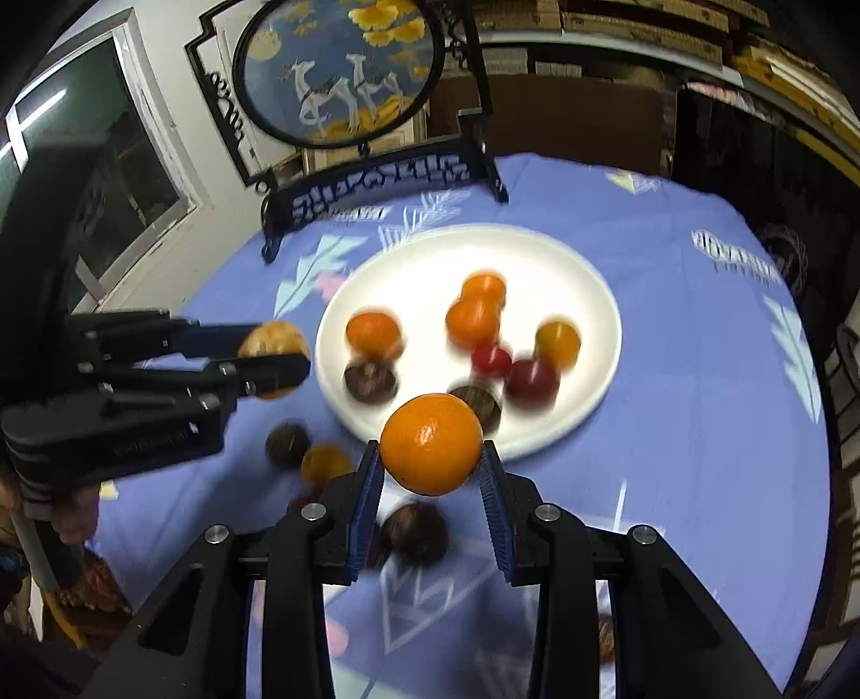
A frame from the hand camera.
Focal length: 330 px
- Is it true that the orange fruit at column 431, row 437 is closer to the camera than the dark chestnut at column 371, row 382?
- Yes
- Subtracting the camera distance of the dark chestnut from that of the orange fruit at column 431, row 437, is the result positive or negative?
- Negative
